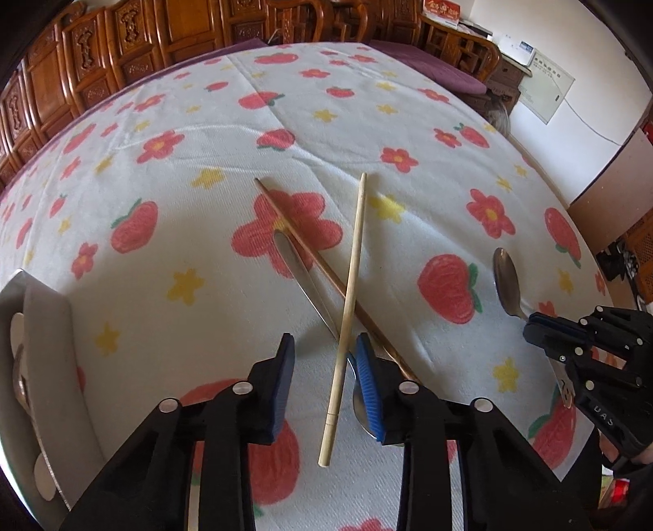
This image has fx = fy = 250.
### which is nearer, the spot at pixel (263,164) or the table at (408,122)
the spot at pixel (263,164)

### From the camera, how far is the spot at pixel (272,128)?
20.6 cm

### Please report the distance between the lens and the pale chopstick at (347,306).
13.8 cm

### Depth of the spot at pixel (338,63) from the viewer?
31.1 cm

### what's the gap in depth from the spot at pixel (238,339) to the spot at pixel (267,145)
6.6 cm

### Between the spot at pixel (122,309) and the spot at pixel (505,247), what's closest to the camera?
the spot at pixel (122,309)

